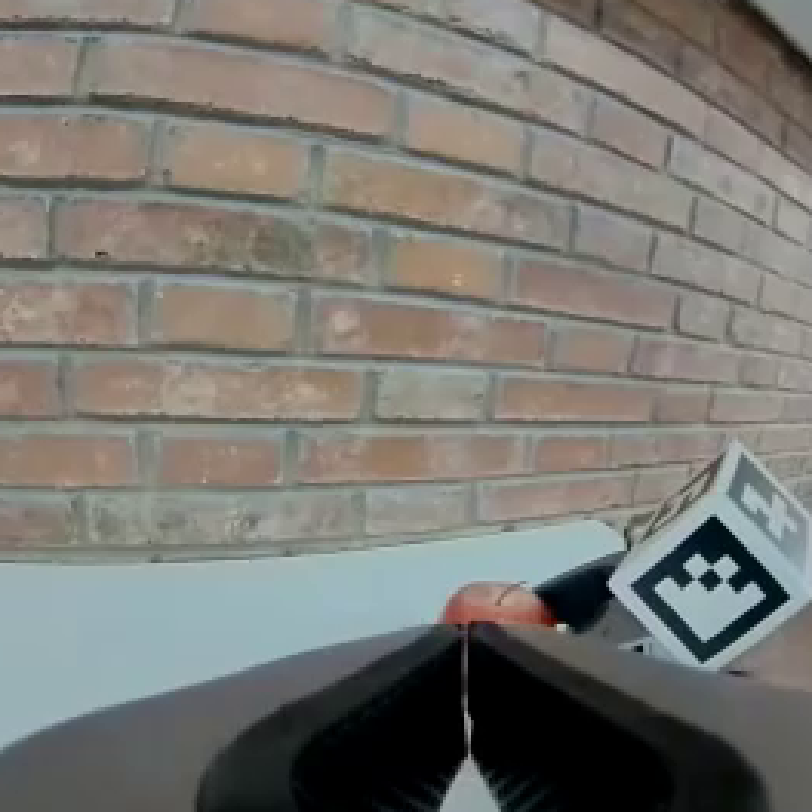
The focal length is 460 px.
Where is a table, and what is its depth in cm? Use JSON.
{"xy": [75, 616], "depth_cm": 27.9}
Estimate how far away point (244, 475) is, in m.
0.377
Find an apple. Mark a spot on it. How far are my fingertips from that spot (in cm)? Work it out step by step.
Where the fingertips would meet: at (496, 628), depth: about 11.0 cm
Apple: at (496, 604), depth: about 28.0 cm
Forward = object depth - fingertip depth = 28.0 - 11.0 = 17.0 cm
Right of the fingertips: about 1.2 cm
Down from the fingertips: about 6.7 cm
Total distance = sqrt(forward^2 + right^2 + down^2) = sqrt(17.0^2 + 1.2^2 + 6.7^2) = 18.3 cm
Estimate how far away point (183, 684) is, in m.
0.258
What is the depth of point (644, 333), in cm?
52.6
